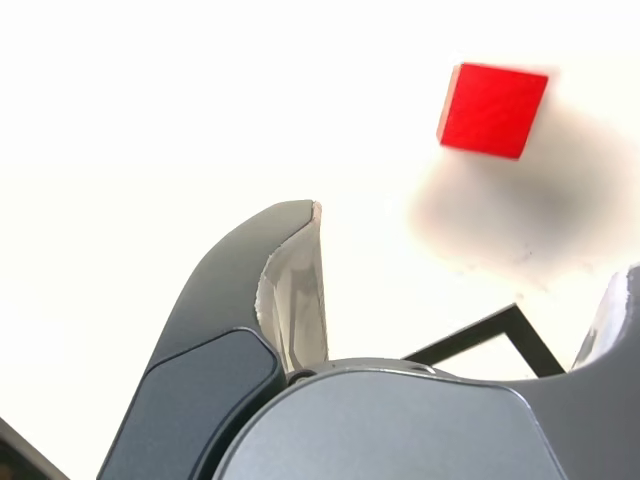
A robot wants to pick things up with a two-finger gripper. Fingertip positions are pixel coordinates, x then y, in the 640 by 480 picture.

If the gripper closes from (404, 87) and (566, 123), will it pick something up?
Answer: Yes

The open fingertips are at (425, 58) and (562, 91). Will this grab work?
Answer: Yes

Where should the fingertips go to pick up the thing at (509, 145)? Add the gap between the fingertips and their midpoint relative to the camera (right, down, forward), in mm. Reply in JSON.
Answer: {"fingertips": [[425, 97], [541, 117]], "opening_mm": 62, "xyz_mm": [91, -73, 214]}

